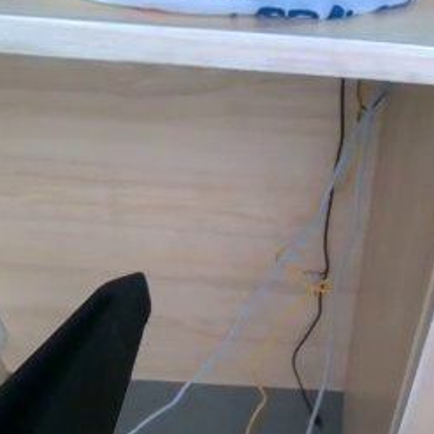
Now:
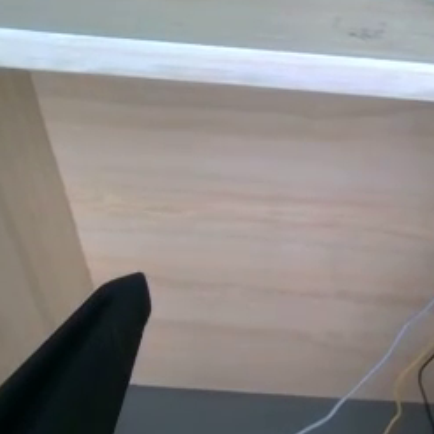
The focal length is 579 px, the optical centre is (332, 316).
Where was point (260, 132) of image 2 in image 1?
[75, 112]
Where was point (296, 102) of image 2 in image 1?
[104, 81]
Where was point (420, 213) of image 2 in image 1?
[255, 193]
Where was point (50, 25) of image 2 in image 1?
out of view
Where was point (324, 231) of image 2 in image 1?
[164, 213]
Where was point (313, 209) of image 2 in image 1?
[147, 191]
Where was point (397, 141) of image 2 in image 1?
[212, 119]
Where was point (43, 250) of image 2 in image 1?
out of view
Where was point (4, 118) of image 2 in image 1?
out of view
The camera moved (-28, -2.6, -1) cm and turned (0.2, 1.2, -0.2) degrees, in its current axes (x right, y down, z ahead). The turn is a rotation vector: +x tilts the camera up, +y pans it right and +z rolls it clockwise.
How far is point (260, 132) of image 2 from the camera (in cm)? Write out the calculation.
Same point in image 1: (75, 112)
Lens distortion: small
Corrected for the turn = (75, 112) rotated by (-0.2, -1.2, 0.2) degrees = (61, 111)
Shift in x = 61 − 260 = -199 px
Pixels from centre = 61 − 332 = -271 px
Depth = (focal length × move right − pixels from centre × move ahead) ÷ shift = (579 × (-28) − (-271) × (-1)) ÷ (-199) = (-16212 − 271) ÷ (-199) = -16483 ÷ (-199) = 82.8 cm
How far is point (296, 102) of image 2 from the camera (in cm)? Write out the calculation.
Same point in image 1: (104, 81)
Lens distortion: small
Corrected for the turn = (104, 81) rotated by (-0.2, -1.2, 0.2) degrees = (91, 81)
Shift in x = 91 − 296 = -205 px
Pixels from centre = 91 − 332 = -241 px
Depth = (focal length × move right − pixels from centre × move ahead) ÷ shift = (579 × (-28) − (-241) × (-1)) ÷ (-205) = (-16212 − 241) ÷ (-205) = -16453 ÷ (-205) = 80.3 cm
